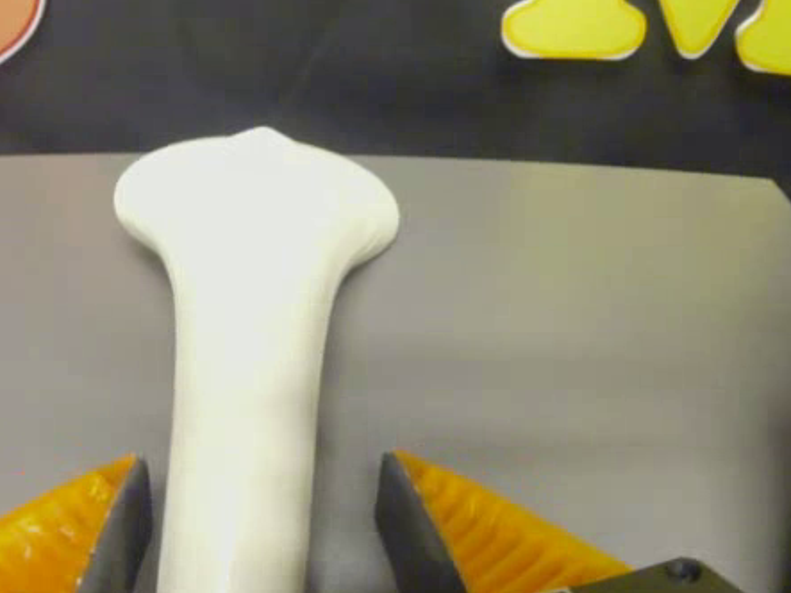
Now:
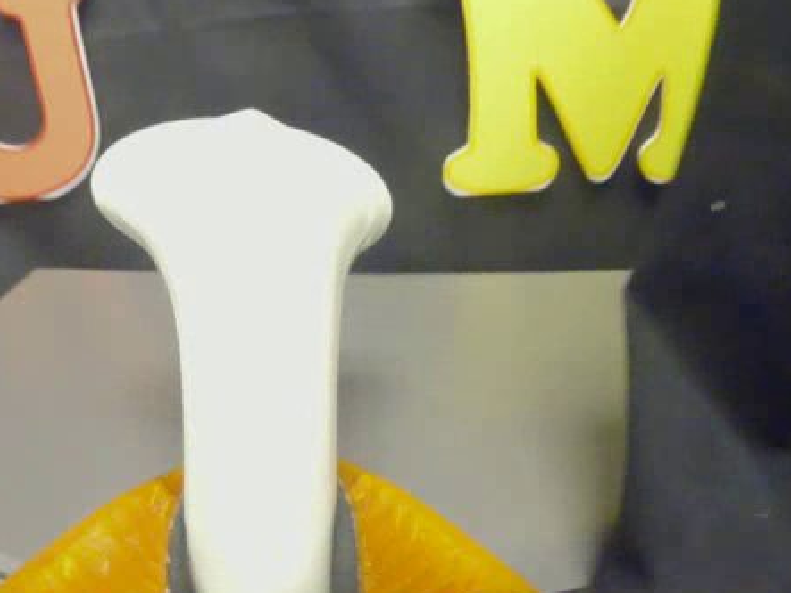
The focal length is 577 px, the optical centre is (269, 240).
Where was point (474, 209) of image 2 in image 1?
[536, 72]
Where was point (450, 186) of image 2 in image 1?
[510, 44]
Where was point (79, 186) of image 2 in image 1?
[22, 53]
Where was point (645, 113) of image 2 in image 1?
out of view
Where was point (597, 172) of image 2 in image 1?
[689, 47]
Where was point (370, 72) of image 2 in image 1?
out of view
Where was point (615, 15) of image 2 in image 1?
out of view
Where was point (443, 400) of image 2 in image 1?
[589, 394]
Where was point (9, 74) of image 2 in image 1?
out of view
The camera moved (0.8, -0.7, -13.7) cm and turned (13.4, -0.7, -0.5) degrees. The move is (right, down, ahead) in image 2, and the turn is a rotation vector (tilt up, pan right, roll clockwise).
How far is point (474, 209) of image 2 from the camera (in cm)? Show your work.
Same point in image 1: (536, 72)
Lens distortion: too large to triangulate
Estimated depth ≈ 53.9 cm
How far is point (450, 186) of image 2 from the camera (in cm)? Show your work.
Same point in image 1: (510, 44)
Lens distortion: too large to triangulate
Estimated depth ≈ 53.1 cm
